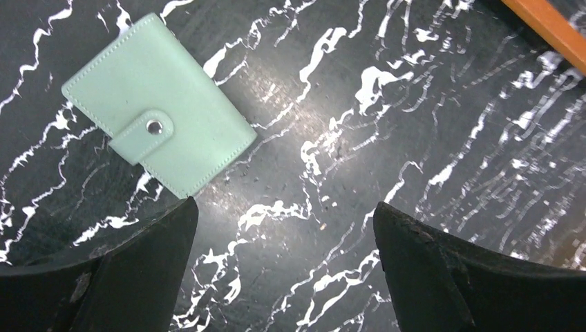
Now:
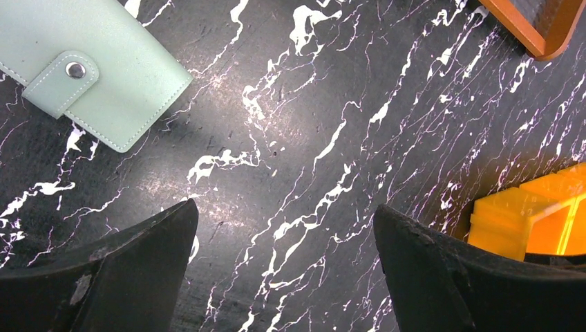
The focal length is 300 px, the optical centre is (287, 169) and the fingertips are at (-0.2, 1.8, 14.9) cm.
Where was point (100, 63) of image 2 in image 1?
[176, 121]
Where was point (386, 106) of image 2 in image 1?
[450, 168]
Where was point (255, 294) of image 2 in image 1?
out of view
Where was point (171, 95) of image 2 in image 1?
[234, 151]
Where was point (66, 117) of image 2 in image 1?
[140, 165]
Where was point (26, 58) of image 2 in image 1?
[116, 114]
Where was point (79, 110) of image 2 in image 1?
[152, 160]
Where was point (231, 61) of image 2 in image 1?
[295, 118]
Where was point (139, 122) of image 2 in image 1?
[202, 172]
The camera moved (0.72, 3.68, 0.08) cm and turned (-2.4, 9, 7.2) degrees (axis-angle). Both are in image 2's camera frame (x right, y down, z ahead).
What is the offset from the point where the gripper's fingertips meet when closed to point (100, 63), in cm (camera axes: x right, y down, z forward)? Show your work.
Match in image 1: (176, 121)
Lens distortion: small
With the camera's turn undone = (176, 121) rotated by (2.4, -9, -7.2) degrees = (111, 122)
Disparity in y = 122 - 63 = 59 px
Pixels from centre = 122 - 169 = -47 px
Depth = (focal length · move down - pixels from centre · move ahead) / disparity = (300 · 3.68 - (-47) · 0.08) / 59 = (1104 - (-3.76)) / 59 = 1107.76 / 59 = 18.8 cm
Right of the camera ≈ -11.9 cm
Down from the camera ≈ -6.7 cm
From the fingertips = (right, down, depth) - fingertips = (-11.9, -6.7, 18.8) - (-0.2, 1.8, 14.9) = (-11.7, -8.5, 3.9) cm
Would closing now pinch that exact spot? no
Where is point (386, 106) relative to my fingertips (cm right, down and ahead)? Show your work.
Match in image 1: (450, 168)
Lens distortion: small
With the camera's turn undone = (450, 168) rotated by (2.4, -9, -7.2) degrees = (392, 140)
Disparity in y = 140 - 106 = 34 px
Pixels from centre = 140 - 169 = -29 px
Depth = (focal length · move down - pixels from centre · move ahead) / disparity = (300 · 3.68 - (-29) · 0.08) / 34 = (1104 - (-2.32)) / 34 = 1106.32 / 34 = 32.5 cm
Right of the camera = (x - centre x) · depth / focal length = (386 - 287) · 32.5 / 300 = 10.7 cm
Down from the camera = (y - centre y) · depth / focal length = (106 - 169) · 32.5 / 300 = -6.8 cm
From the fingertips = (right, down, depth) - fingertips = (10.7, -6.8, 32.5) - (-0.2, 1.8, 14.9) = (10.9, -8.6, 17.6) cm
Would closing now pinch that exact spot? no
